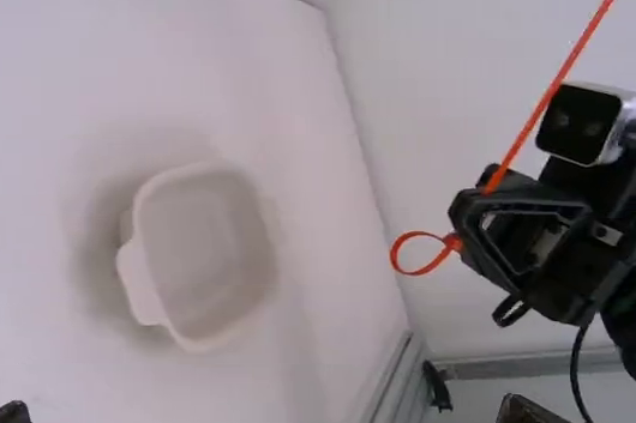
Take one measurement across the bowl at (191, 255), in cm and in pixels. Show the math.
Real size ≈ 14.4 cm
Edges: (169, 170), (218, 342)
Apparent size = √((218 − 169)² + (342 − 170)²) = 179 px
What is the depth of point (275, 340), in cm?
53.4
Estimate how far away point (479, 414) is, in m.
0.966
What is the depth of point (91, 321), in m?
0.329
